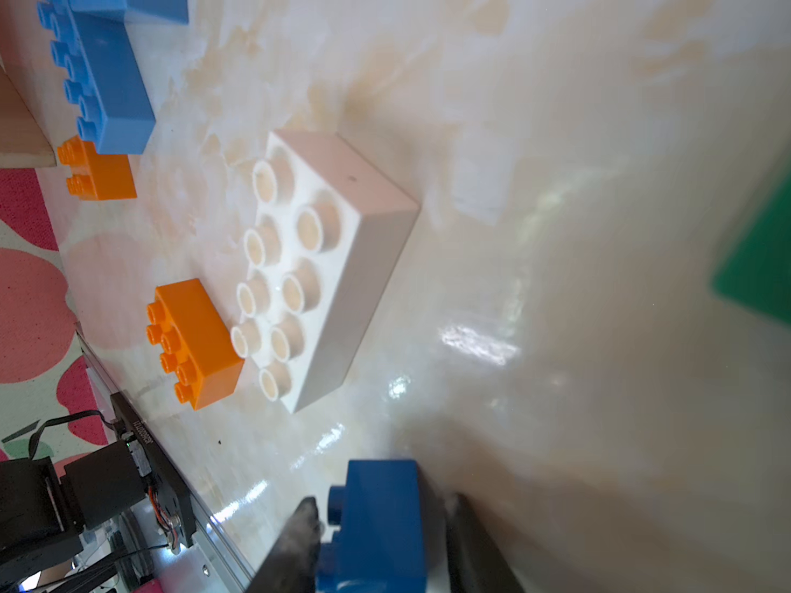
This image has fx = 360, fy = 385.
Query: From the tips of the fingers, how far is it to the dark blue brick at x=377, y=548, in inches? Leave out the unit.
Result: 0.6
